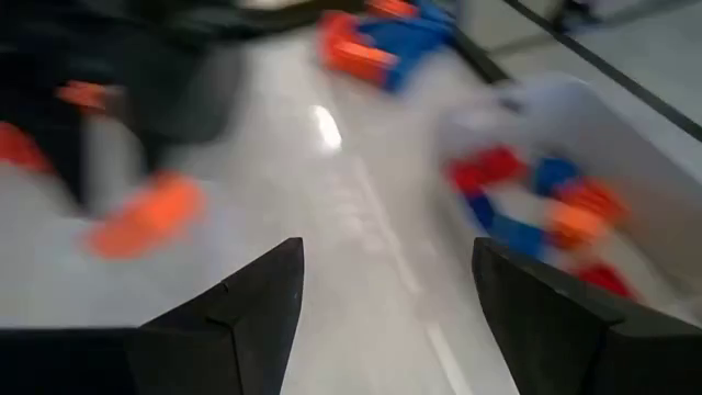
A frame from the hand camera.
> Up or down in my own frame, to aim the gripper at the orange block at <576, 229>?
down
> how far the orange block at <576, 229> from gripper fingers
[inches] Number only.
8.6
